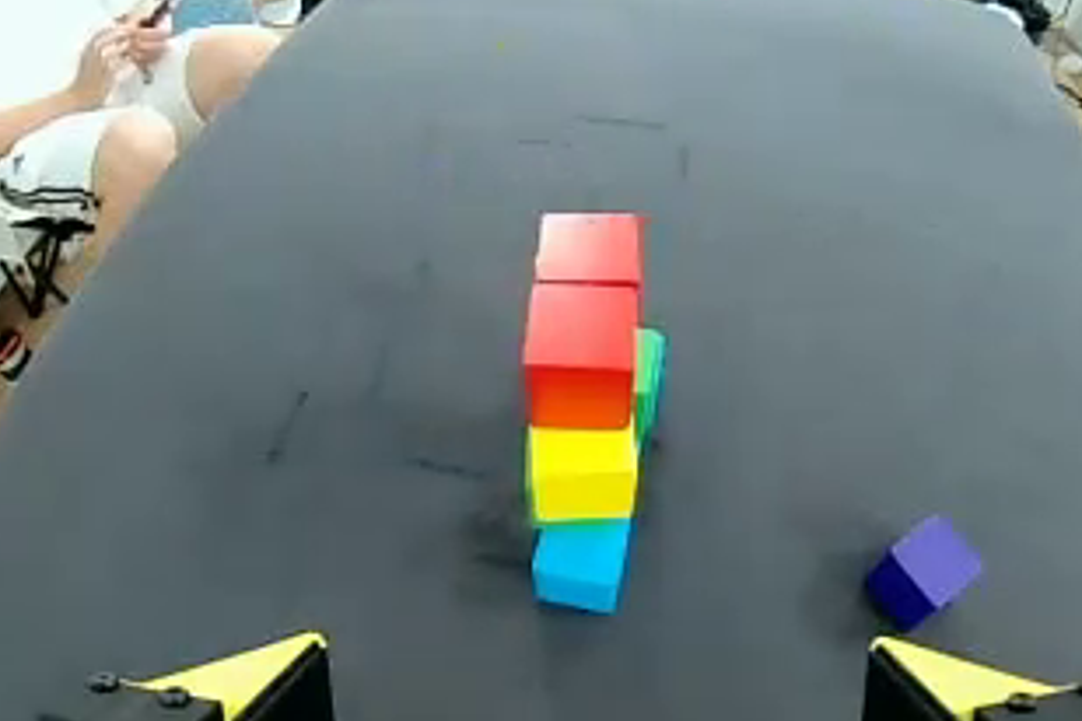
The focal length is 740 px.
If the photo were read like a map with north at the top, which of the red cube seen at [579, 348] or the purple cube seen at [922, 575] would be further south?
(A) the red cube
(B) the purple cube

(B)

With the origin at the purple cube seen at [922, 575] and x increasing to the left in the image, is the red cube seen at [579, 348]'s x coordinate positive or negative?
(A) positive
(B) negative

(A)

Compared with the purple cube seen at [922, 575], which side edge of the frame is the yellow cube seen at [579, 467] farther from, left or right?
(A) right
(B) left

(A)

